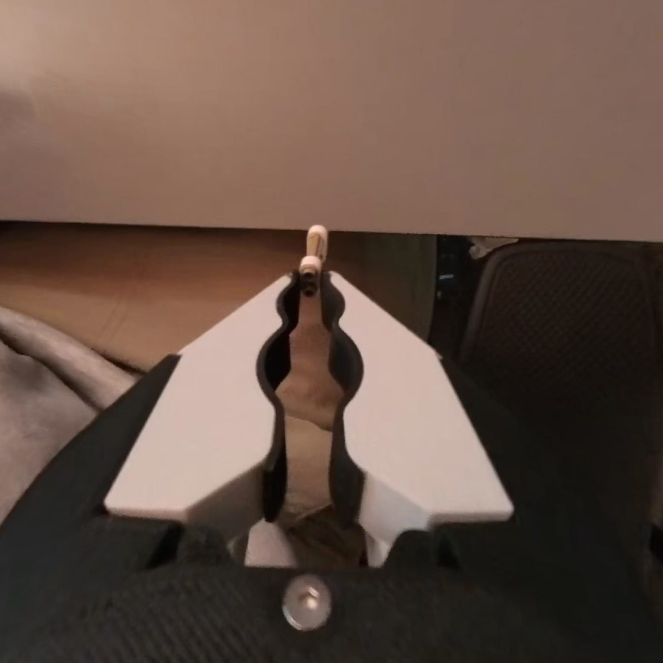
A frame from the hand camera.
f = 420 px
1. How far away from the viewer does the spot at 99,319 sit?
Roughly 198 mm.
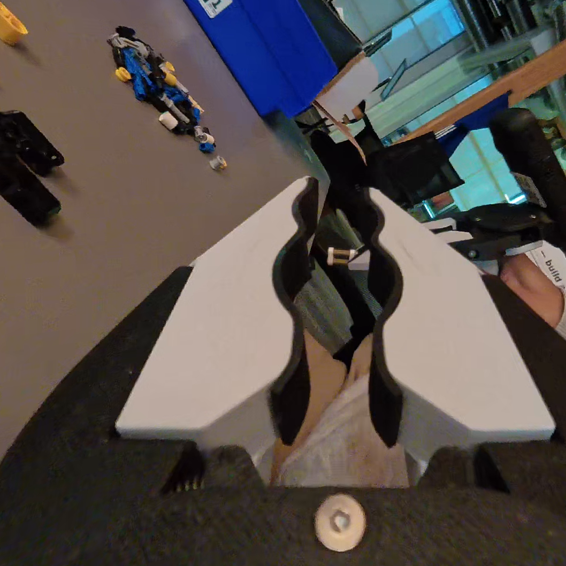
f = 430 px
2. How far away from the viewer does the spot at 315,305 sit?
Roughly 378 mm.
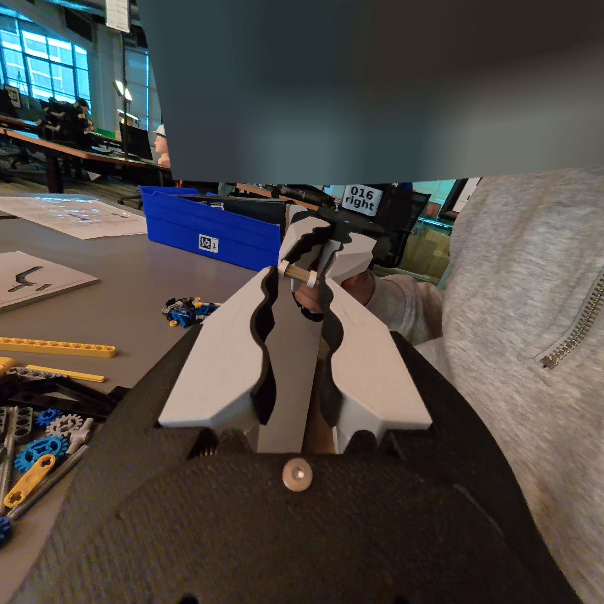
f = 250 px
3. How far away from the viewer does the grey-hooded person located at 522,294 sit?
Roughly 165 mm.
